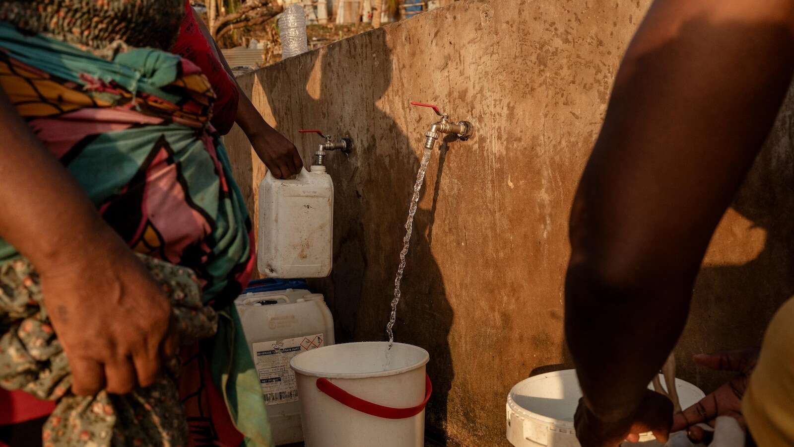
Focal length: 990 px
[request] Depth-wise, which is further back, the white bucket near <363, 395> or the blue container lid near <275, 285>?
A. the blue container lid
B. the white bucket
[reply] A.
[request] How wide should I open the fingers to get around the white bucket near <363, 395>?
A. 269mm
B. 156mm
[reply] A.
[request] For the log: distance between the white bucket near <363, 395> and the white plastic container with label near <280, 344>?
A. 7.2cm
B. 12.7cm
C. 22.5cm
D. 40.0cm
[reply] D.
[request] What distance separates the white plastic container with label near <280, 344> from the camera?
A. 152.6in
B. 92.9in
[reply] B.
